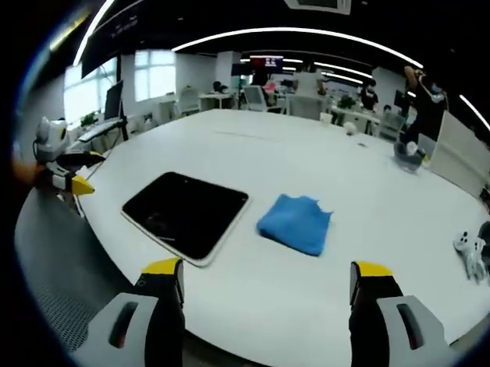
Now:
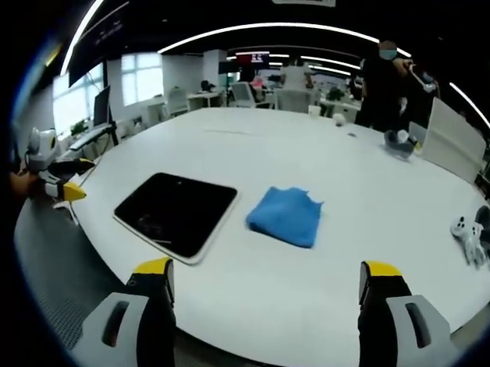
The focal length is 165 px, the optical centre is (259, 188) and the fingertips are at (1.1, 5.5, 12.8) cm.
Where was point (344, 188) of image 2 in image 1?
[353, 198]
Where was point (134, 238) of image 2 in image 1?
[143, 236]
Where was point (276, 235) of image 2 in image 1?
[285, 242]
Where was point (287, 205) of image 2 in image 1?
[297, 213]
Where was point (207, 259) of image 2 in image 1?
[217, 262]
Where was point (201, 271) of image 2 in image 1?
[210, 274]
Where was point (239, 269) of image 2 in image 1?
[247, 274]
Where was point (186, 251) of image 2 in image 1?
[195, 253]
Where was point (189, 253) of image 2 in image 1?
[199, 255]
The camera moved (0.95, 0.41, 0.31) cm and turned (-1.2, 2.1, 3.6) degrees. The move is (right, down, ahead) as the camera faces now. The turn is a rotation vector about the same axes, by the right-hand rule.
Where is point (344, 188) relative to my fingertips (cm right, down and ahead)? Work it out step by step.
Match in image 1: (353, 198)
Lens distortion: too large to triangulate
Depth by eye ~ 32.4 cm
Right of the camera ~ 18.5 cm
Down from the camera ~ -0.2 cm
Offset = (right, down, depth) - fingertips = (18.5, -0.2, 32.4) - (1.1, 5.5, 12.8) = (17.4, -5.7, 19.6) cm
Between the fingers? no
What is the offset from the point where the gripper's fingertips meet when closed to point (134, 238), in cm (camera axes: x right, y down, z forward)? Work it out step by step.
Match in image 1: (143, 236)
Lens distortion: too large to triangulate
Depth by eye ~ 19.9 cm
Right of the camera ~ -20.0 cm
Down from the camera ~ 7.9 cm
Offset = (right, down, depth) - fingertips = (-20.0, 7.9, 19.9) - (1.1, 5.5, 12.8) = (-21.1, 2.4, 7.1) cm
Between the fingers? no
